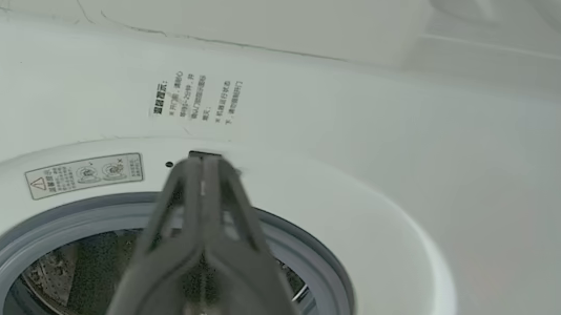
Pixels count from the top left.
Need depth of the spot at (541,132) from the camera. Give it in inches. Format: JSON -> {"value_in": 13.7}
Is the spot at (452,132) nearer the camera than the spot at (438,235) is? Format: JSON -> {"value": true}
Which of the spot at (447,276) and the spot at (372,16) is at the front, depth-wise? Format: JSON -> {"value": "spot at (372,16)"}
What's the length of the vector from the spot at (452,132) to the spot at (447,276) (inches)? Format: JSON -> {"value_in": 5.8}
